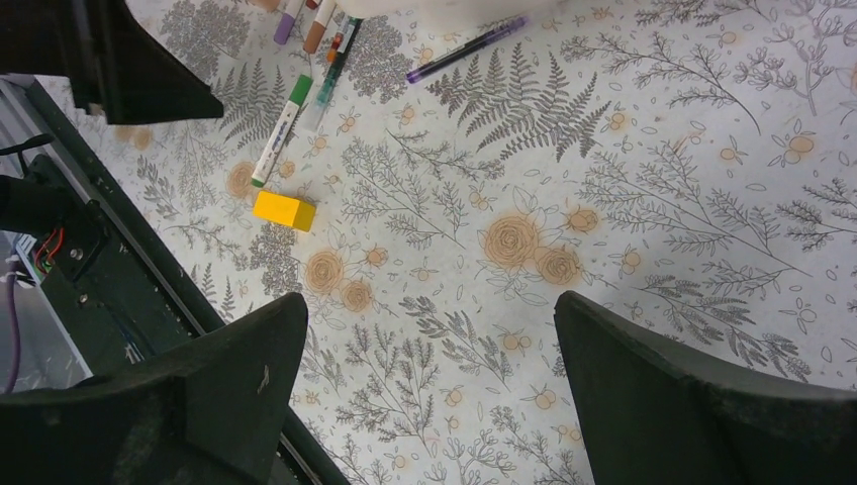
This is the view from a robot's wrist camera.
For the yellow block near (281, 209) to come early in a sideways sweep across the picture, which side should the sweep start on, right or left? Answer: Left.
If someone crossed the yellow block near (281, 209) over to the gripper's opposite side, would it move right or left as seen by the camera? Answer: Right.
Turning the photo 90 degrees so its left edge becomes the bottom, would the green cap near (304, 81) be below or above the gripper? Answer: Below.
